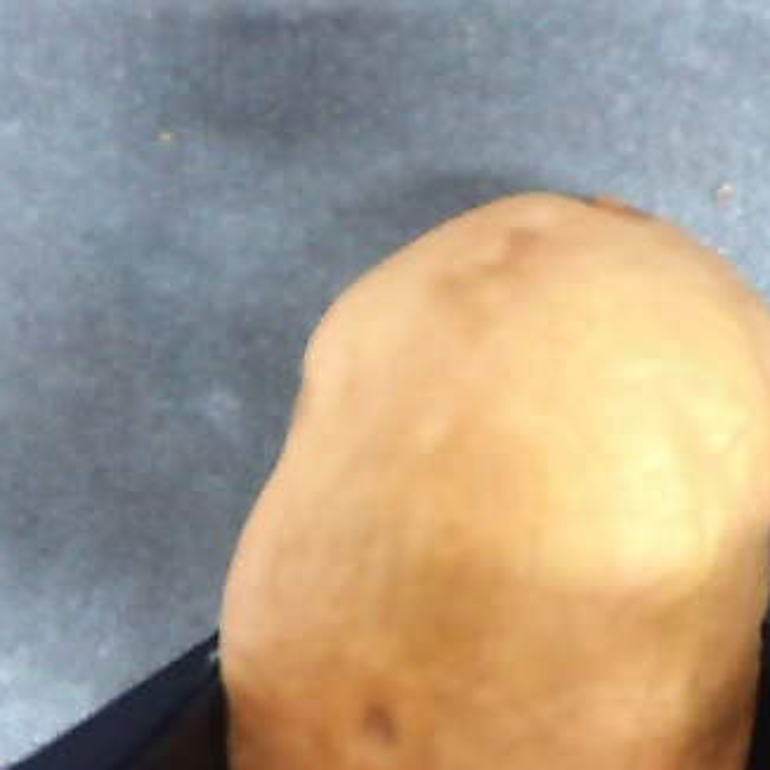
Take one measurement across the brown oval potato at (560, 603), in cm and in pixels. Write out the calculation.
True span: about 5.4 cm
Opposite edges: (233, 560), (762, 631)
Apparent span = sqrt((762 - 233)^2 + (631 - 560)^2) = 534 px
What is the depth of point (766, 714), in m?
0.11
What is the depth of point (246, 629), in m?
0.11
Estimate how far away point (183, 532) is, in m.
0.19
